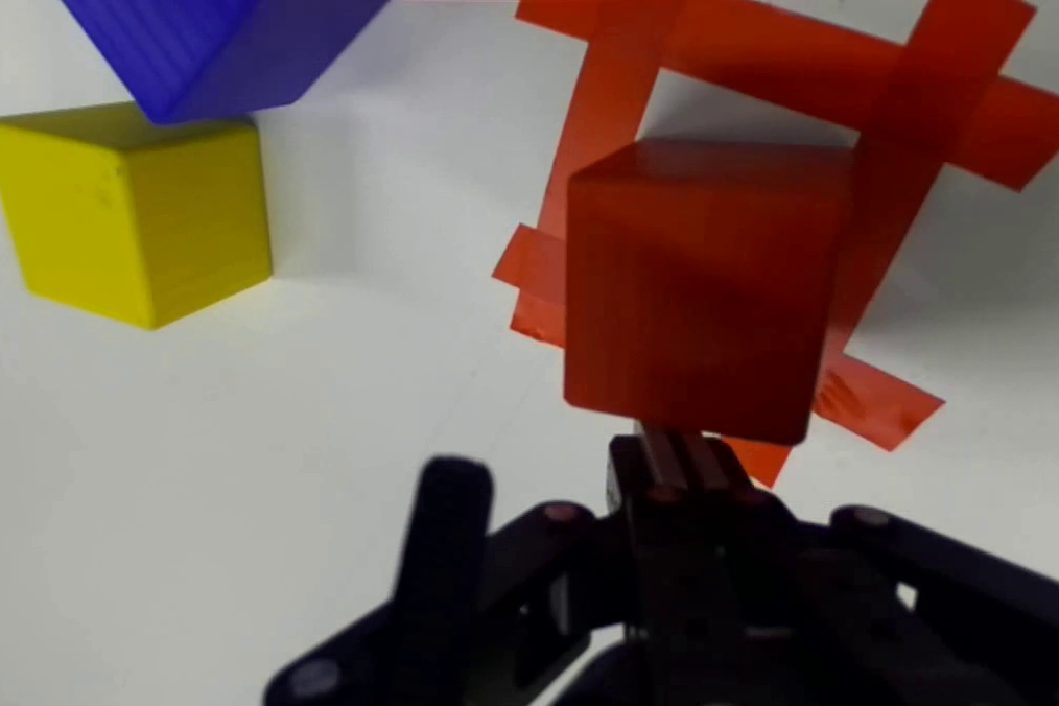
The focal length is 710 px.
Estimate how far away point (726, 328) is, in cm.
13.3
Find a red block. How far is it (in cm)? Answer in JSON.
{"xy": [706, 220], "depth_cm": 12.7}
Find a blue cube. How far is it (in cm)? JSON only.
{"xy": [214, 59], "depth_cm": 15.2}
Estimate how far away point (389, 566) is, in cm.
27.5
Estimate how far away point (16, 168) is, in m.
0.187
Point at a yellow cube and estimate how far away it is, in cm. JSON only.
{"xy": [135, 210], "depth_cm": 18.0}
